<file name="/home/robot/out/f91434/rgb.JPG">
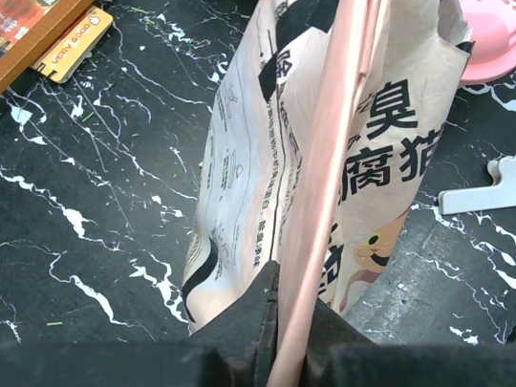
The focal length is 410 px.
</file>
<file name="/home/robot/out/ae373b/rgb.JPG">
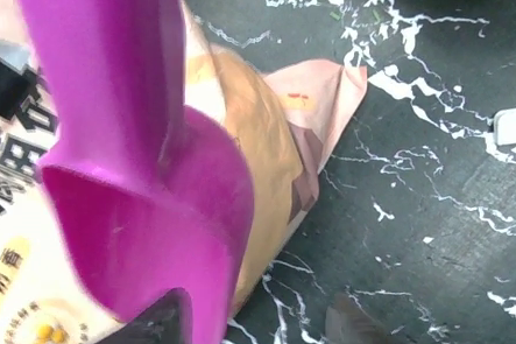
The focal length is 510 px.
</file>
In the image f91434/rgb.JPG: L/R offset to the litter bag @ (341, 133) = Right: 0.014 m.
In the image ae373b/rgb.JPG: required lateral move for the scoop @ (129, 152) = Left.
